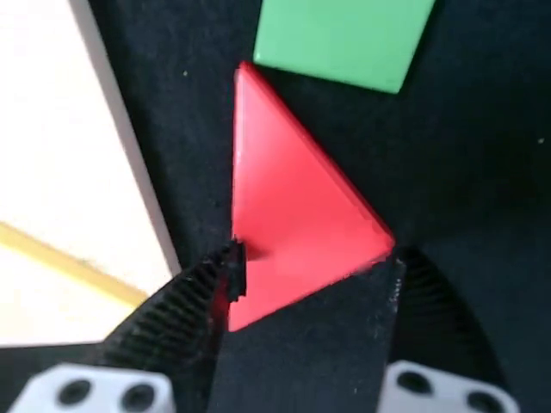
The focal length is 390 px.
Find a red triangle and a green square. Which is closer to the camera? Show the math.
Red triangle: at (293, 216), depth ≈ 11.8 cm
Green square: at (344, 39), depth ≈ 8.8 cm
Depths: 8.8 < 11.8
Closer to the camera: green square
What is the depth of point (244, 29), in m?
0.096
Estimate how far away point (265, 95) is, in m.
0.099
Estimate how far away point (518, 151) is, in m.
0.110
